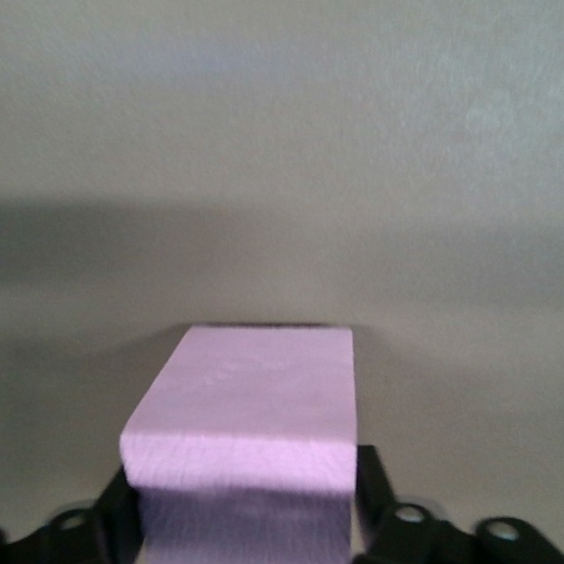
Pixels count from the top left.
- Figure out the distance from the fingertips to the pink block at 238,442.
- 5.3 cm from the fingertips.
